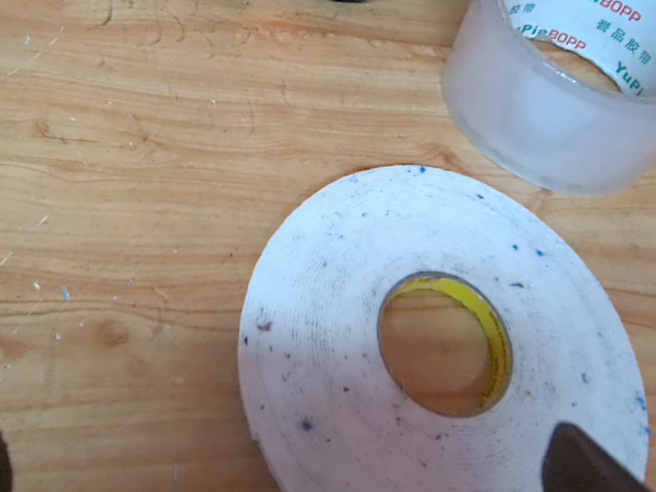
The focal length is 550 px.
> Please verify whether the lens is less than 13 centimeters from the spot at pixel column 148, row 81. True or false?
False
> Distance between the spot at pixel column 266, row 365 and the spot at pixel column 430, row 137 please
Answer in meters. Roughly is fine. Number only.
0.12
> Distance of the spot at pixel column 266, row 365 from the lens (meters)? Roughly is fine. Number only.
0.17
